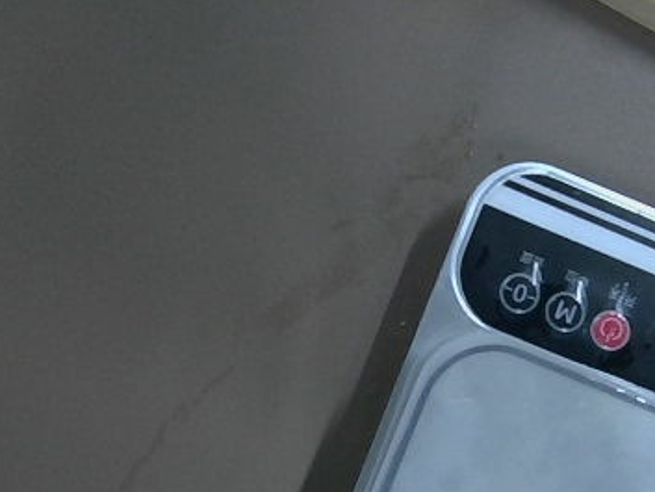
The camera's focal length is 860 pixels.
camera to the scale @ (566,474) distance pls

Approx. 22.2 cm.

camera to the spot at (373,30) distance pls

Approx. 27.3 cm.

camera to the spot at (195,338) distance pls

Approx. 26.0 cm.

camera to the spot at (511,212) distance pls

Approx. 24.6 cm.

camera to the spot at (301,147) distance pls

Approx. 26.8 cm.

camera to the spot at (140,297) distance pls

Approx. 26.1 cm.

